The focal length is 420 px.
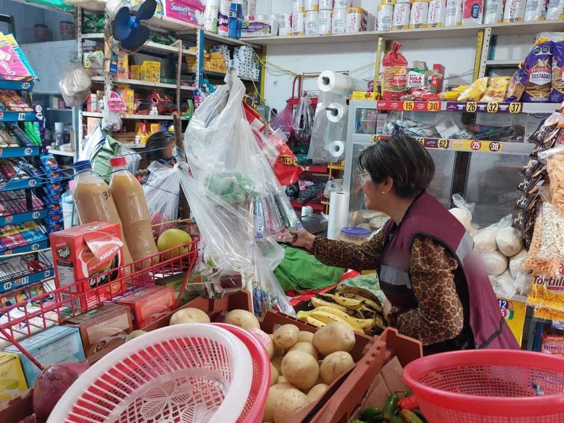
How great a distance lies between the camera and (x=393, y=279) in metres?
1.65

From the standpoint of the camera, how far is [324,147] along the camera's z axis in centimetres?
440

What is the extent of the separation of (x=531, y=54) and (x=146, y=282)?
2652mm

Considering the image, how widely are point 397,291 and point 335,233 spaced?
1.57 meters

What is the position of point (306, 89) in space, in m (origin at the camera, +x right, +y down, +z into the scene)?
(0.33, -1.62, 5.62)

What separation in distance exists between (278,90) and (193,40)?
129 centimetres

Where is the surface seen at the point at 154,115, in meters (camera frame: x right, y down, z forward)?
(-1.44, -1.08, 4.79)

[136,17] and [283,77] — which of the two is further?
[283,77]

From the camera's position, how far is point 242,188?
1.48 meters

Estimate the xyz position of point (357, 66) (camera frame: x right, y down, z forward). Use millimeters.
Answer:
(931, -1783, 5194)

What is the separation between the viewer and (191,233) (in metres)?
1.57

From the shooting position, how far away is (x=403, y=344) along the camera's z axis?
116 cm

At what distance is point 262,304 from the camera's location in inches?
62.4

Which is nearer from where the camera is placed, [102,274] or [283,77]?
[102,274]

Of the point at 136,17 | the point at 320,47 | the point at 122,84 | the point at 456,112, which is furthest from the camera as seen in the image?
the point at 320,47

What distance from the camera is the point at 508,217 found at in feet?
9.08

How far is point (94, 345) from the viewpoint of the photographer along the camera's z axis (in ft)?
3.29

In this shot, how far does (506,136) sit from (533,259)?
0.95m

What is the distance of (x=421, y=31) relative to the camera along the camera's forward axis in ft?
14.1

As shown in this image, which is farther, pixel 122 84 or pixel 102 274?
pixel 122 84

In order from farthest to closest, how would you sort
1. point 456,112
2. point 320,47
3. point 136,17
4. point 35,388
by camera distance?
point 320,47, point 456,112, point 136,17, point 35,388

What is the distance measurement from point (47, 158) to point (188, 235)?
9.98 ft

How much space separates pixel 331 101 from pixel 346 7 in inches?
54.0
